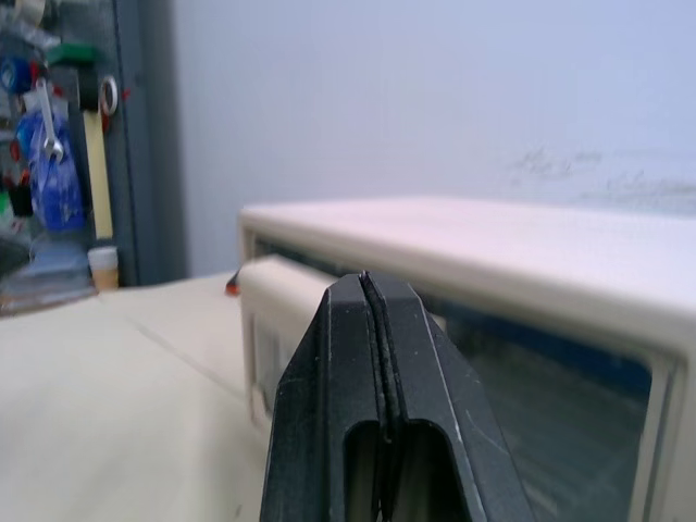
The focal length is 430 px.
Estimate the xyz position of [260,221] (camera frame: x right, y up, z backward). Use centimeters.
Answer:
(-5.4, 2.5, -28.9)

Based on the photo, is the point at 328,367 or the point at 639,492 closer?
the point at 328,367

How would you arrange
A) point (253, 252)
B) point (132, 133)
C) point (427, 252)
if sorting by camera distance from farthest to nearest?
point (132, 133), point (253, 252), point (427, 252)

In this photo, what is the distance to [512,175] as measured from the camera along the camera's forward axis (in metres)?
0.543

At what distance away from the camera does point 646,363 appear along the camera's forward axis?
13.2 centimetres

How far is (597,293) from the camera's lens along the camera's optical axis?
5.36 inches

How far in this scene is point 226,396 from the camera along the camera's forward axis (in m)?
0.423

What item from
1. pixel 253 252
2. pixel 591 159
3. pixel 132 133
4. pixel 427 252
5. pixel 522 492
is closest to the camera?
pixel 522 492

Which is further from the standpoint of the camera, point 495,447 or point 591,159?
point 591,159

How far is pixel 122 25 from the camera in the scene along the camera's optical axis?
95.2 centimetres

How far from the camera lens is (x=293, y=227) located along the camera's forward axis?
25.6cm

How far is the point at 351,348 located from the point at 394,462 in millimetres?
17

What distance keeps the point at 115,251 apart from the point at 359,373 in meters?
1.213

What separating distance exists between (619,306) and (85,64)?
1247 millimetres

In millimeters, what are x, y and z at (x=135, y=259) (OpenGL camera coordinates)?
(-522, 0, -1089)

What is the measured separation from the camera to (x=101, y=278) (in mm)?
1110

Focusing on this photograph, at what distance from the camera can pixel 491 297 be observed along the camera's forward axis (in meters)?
0.158

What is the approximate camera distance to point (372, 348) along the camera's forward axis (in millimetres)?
67

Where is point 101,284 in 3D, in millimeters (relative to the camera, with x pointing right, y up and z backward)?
(-622, -65, -1112)

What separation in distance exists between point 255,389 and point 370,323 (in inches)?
10.48

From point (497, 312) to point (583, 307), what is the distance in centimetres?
3.1

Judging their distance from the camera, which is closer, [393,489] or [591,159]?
[393,489]

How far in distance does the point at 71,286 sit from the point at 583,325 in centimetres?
125.0
